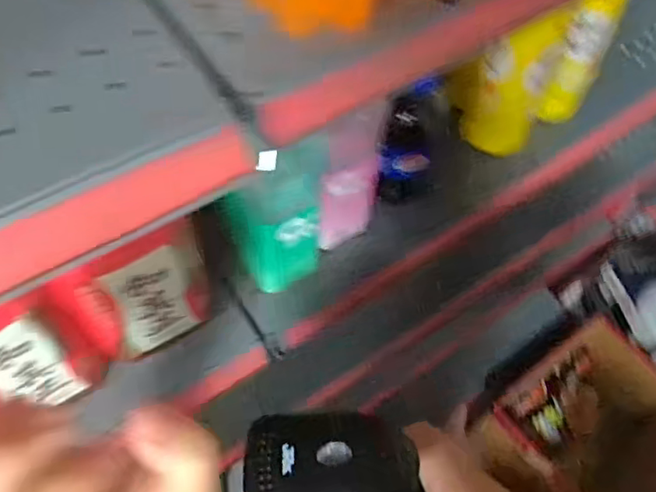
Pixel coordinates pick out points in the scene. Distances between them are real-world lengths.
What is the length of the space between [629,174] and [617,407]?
672 millimetres

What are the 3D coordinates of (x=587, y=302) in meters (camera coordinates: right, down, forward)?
(0.706, 0.151, 1.586)

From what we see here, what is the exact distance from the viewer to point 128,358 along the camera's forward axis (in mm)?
454

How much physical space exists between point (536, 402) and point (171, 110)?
4.624ft

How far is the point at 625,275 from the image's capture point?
1.47 m

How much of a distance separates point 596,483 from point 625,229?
779mm

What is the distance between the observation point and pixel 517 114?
1.886ft

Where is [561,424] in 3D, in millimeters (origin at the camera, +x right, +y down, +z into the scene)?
(595, 453, 1502)

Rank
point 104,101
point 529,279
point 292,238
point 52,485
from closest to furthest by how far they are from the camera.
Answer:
point 52,485 < point 104,101 < point 292,238 < point 529,279

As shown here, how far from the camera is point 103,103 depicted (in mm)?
255

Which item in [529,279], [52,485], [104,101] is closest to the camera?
[52,485]

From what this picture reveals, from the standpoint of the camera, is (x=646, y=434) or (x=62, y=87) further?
(x=646, y=434)

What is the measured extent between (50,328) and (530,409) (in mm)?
1330

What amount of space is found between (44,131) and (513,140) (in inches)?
19.08

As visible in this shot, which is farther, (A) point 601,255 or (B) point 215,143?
(A) point 601,255

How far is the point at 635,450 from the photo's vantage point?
5.250 ft

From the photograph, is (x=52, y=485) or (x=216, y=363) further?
(x=216, y=363)

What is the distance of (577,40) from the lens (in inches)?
21.74

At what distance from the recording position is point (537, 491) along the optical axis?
1.40 m

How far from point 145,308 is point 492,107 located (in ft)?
1.24

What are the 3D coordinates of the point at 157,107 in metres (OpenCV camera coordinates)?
(-0.076, -0.062, 0.258)

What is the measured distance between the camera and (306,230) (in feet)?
1.50

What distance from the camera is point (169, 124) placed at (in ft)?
0.83
